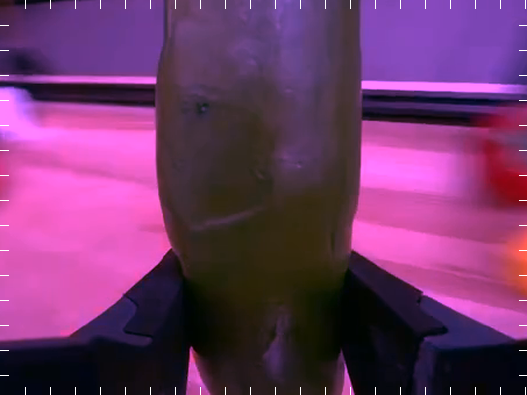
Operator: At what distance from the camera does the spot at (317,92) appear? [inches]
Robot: 2.9 in
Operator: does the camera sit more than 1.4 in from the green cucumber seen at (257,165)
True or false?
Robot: true
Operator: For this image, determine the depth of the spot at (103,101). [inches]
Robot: 18.5 in
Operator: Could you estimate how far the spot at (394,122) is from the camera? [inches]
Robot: 13.5 in
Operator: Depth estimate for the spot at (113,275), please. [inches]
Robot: 14.3 in
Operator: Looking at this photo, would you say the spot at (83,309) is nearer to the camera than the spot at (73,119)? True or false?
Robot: true
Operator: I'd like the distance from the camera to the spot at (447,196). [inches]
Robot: 12.1 in
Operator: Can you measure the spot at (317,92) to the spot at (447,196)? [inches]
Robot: 10.6 in
